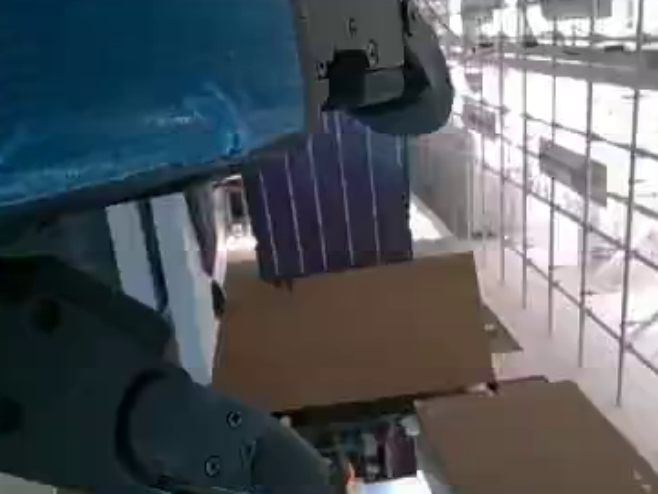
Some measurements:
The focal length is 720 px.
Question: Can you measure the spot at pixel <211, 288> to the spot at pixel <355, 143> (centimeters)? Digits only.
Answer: 48

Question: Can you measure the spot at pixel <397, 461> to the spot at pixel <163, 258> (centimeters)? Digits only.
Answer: 352

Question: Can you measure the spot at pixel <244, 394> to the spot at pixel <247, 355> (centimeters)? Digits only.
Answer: 26

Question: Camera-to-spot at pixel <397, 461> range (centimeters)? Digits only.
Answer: 454

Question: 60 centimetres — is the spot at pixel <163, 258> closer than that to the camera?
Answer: nope

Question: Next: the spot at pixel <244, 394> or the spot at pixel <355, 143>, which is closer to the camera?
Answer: spot at pixel <355, 143>

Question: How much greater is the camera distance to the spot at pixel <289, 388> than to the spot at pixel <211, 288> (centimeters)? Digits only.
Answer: 303

